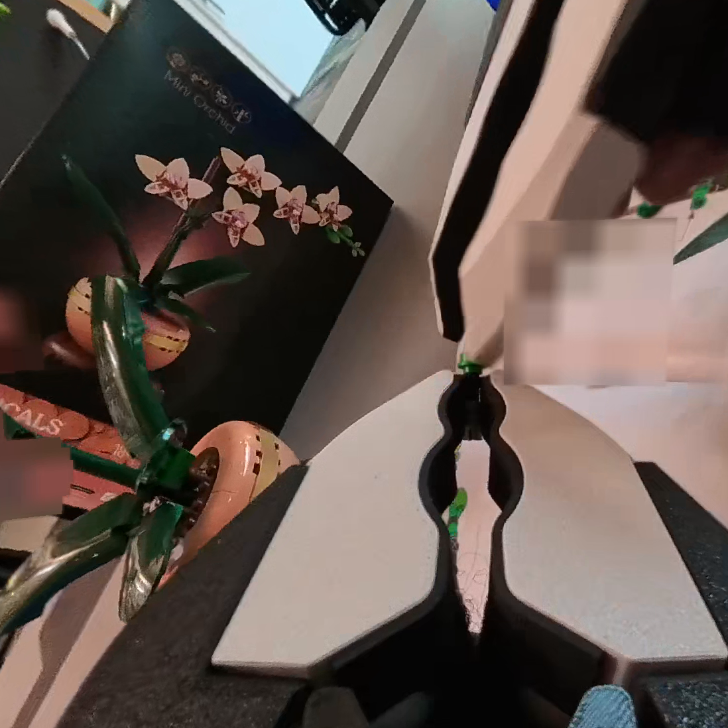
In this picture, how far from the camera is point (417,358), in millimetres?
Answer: Looks like 301 millimetres.
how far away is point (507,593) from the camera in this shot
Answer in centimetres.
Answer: 6.7 centimetres.
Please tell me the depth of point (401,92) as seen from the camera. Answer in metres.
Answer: The camera is 0.576 metres from point (401,92).
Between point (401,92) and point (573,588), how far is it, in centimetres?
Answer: Close to 59.4 centimetres.
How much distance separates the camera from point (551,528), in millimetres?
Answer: Somewhere near 76 millimetres.
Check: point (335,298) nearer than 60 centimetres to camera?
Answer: yes
